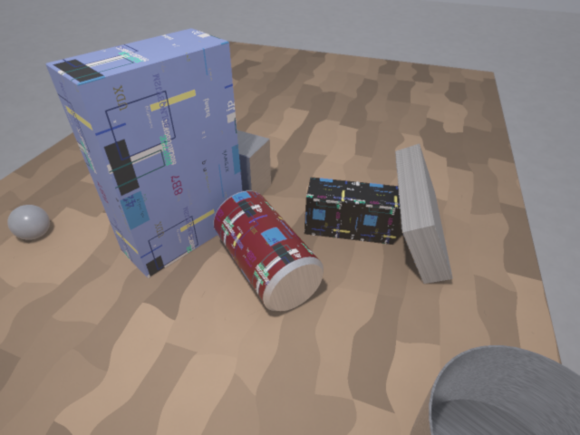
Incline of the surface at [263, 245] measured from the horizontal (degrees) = 24
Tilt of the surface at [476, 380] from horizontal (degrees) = 88
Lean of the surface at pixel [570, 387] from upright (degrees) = 1
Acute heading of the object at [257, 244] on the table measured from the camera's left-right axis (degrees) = 59
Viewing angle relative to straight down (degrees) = 49
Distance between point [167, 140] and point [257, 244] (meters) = 0.12
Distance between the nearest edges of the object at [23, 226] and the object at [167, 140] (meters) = 0.09
